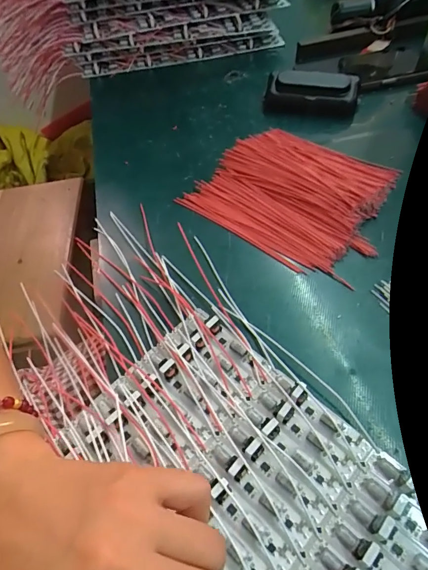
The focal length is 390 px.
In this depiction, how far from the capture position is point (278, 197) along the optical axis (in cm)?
35.6

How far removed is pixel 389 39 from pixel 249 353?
1.649ft

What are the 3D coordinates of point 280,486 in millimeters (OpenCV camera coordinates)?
(39, 117, 224)

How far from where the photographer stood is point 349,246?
0.328 metres

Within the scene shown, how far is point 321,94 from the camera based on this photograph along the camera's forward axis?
1.437 ft

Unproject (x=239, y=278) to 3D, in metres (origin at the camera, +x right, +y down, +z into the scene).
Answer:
(0.021, -0.005, 0.317)

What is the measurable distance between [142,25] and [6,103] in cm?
100.5

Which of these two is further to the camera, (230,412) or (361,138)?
(361,138)

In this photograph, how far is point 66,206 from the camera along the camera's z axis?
73.7 centimetres

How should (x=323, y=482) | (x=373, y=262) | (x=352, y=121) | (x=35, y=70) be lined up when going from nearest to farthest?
1. (x=323, y=482)
2. (x=373, y=262)
3. (x=352, y=121)
4. (x=35, y=70)

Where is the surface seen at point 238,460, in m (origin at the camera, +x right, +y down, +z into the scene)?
(0.014, 0.101, 0.222)

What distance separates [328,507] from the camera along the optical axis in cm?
21.7

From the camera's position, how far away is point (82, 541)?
0.145m

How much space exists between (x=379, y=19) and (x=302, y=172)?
32.9 centimetres

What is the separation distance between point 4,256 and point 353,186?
0.570 metres

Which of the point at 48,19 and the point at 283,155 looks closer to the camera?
the point at 283,155

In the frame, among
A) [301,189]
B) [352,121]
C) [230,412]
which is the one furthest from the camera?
[352,121]

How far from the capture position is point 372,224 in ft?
1.137

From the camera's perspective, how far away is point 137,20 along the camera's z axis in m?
0.520

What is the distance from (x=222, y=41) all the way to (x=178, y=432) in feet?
1.746

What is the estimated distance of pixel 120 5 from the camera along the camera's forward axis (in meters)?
0.506

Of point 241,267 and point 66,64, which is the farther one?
point 66,64

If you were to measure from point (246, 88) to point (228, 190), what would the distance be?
219 millimetres
